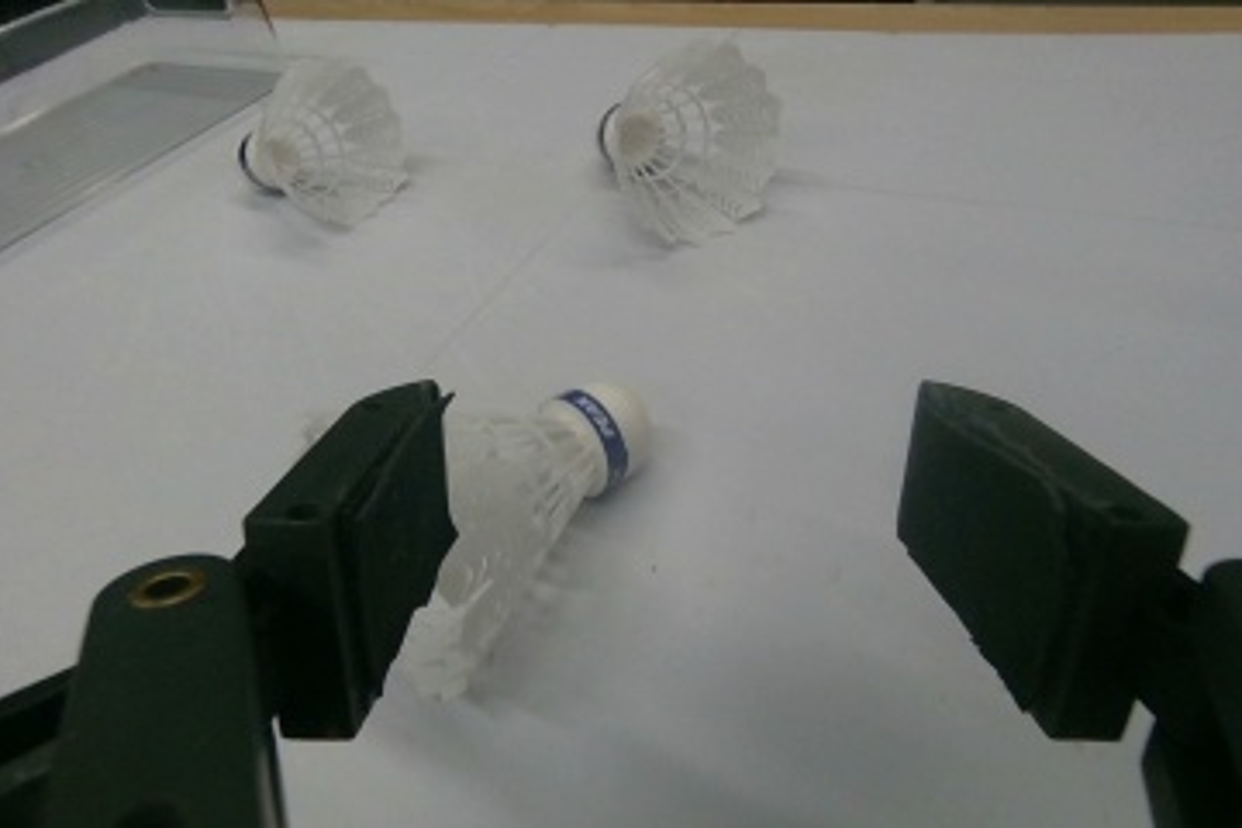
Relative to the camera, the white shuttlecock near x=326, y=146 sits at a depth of 33 cm.
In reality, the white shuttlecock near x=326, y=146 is 6 cm wide.
